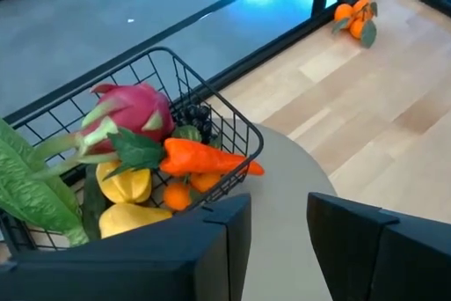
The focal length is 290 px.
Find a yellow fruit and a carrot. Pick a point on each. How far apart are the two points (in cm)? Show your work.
Yellow fruit: pixel (127, 188), depth ≈ 36.8 cm
Carrot: pixel (193, 157), depth ≈ 31.9 cm
Difference in the image plane ≈ 10.4 cm
Depth difference = 36.8 − 31.9 = 4.9 cm
Distance = √(difference in the image plane² + depth difference²) = √(10.4² + 4.9²) = 11.5 cm
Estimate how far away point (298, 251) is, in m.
0.378
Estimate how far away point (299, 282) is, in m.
0.360
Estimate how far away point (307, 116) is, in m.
0.480
